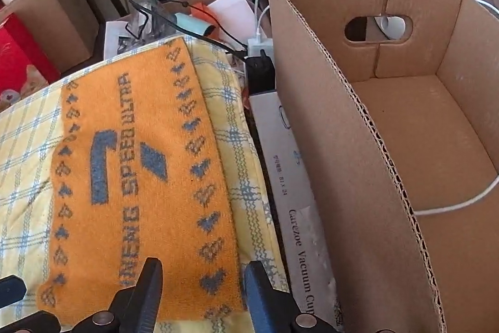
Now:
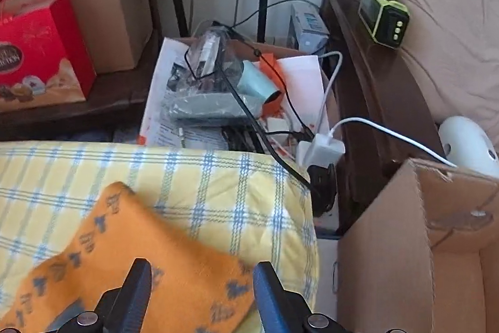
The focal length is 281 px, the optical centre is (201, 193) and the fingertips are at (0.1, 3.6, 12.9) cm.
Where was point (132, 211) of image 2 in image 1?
[86, 99]
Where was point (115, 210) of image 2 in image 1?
[75, 104]
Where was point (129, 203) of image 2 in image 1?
[82, 94]
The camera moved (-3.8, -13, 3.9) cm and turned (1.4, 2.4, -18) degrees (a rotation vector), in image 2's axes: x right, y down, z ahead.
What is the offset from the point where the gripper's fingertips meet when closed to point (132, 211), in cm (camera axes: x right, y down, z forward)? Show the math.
In image 1: (86, 99)
Lens distortion: too large to triangulate
Estimated depth ≈ 18.6 cm
Right of the camera ≈ -4.7 cm
Down from the camera ≈ 1.3 cm
Offset = (right, down, depth) - fingertips = (-4.7, 1.3, 18.6) - (0.1, 3.6, 12.9) = (-4.8, -2.3, 5.7) cm
Would the fingertips close on that exact spot? no
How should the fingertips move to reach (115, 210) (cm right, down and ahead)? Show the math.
In image 1: (75, 104)
Lens distortion: too large to triangulate
Estimated depth ≈ 18.6 cm
Right of the camera ≈ -5.9 cm
Down from the camera ≈ 1.2 cm
Offset = (right, down, depth) - fingertips = (-5.9, 1.2, 18.6) - (0.1, 3.6, 12.9) = (-6.0, -2.4, 5.7) cm
Would the fingertips close on that exact spot? no
